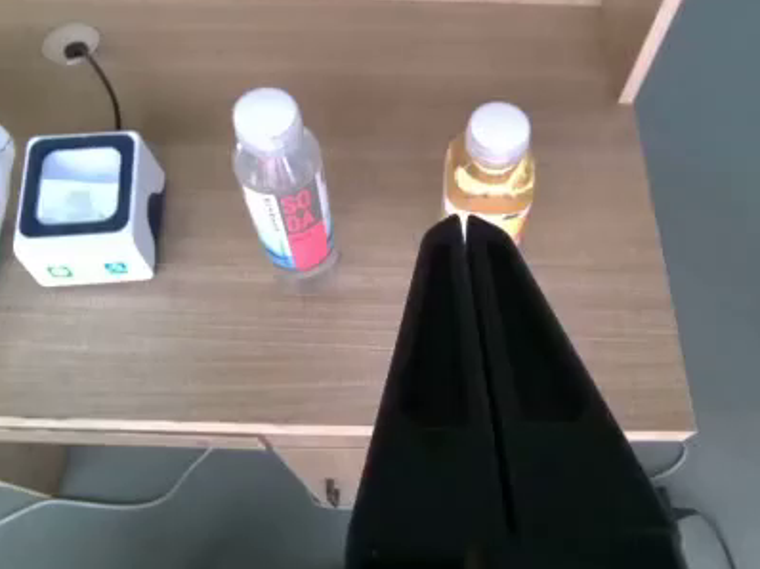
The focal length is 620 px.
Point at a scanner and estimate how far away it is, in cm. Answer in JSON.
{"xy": [83, 214], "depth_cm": 50.1}
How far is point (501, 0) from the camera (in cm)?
71.0
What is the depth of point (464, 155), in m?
0.406
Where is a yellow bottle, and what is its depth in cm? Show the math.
Pixel: (491, 172)
Endpoints: (448, 151), (535, 180)
Apparent span = sqrt((535 - 448)^2 + (180 - 151)^2) = 92 px
Actual span: about 6.1 cm
Distance = focal length * actual span / apparent span = 620 * 6.1 / 92 = 41.1 cm
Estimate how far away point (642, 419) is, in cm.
48.7
